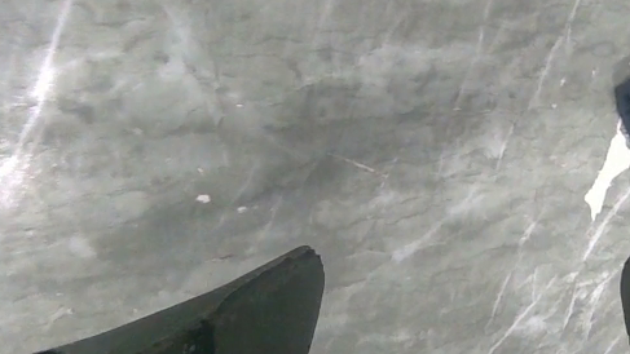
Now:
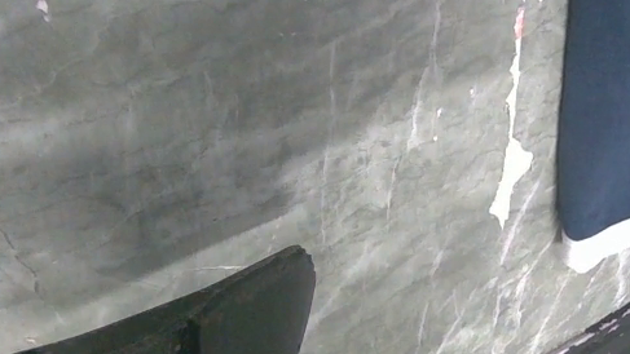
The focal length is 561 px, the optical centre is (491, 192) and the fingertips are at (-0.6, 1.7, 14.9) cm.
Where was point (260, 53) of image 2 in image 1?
out of view
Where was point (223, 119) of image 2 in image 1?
[394, 26]
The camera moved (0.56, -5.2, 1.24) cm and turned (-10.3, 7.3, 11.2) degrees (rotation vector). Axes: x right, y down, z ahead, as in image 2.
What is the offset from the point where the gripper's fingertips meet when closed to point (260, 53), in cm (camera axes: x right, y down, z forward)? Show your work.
Match in image 1: out of view, so can't triangulate
Estimated depth ≈ 13.8 cm
Right of the camera = (x - centre x) * depth / focal length = (260 - 491) * 13.8 / 561 = -5.7 cm
Down from the camera = (y - centre y) * depth / focal length = (53 - 192) * 13.8 / 561 = -3.4 cm
Offset = (right, down, depth) - fingertips = (-5.7, -3.4, 13.8) - (-0.6, 1.7, 14.9) = (-5.1, -5.1, -1.1) cm
Between the fingers? no
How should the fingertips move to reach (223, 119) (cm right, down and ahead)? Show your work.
Match in image 1: (394, 26)
Lens distortion: small
Without the rotation = (394, 26) rotated by (10.3, -7.3, -11.2) degrees = (264, -66)
Disparity in y = -66 - 119 = -185 px
Pixels from centre = -66 - 192 = -258 px
Depth = (focal length * move down - pixels from centre * move ahead) / disparity = (561 * (-5.2) - (-258) * 1.24) / (-185) = (-2917.2 - (-319.92)) / (-185) = -2597.28 / (-185) = 14.0 cm
Right of the camera = (x - centre x) * depth / focal length = (223 - 491) * 14.0 / 561 = -6.7 cm
Down from the camera = (y - centre y) * depth / focal length = (119 - 192) * 14.0 / 561 = -1.8 cm
Offset = (right, down, depth) - fingertips = (-6.7, -1.8, 14.0) - (-0.6, 1.7, 14.9) = (-6.1, -3.5, -0.9) cm
Between the fingers? no
